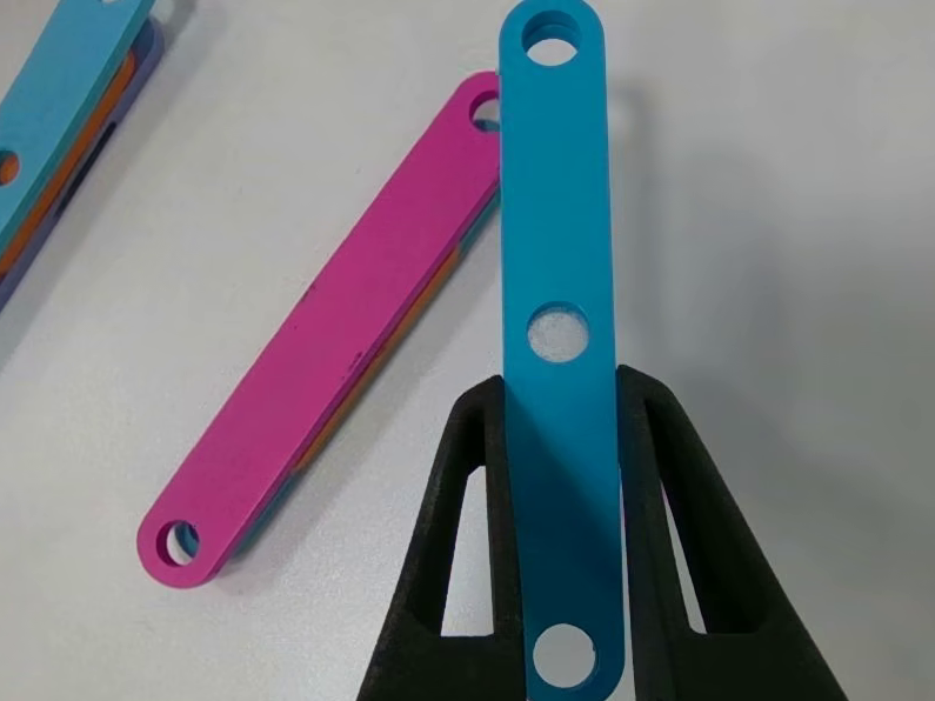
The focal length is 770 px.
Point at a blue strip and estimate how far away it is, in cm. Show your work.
Pixel: (559, 353)
Opposite edges: (503, 358), (614, 354)
Size in the image = √((614 - 503)² + (358 - 354)²) = 111 px
Physical size ≈ 1.8 cm
Distance = focal length · physical size / size in the image = 770 · 1.8 / 111 = 12.5 cm
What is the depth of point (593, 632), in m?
0.121
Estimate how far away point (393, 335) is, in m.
0.163
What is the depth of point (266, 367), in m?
0.161
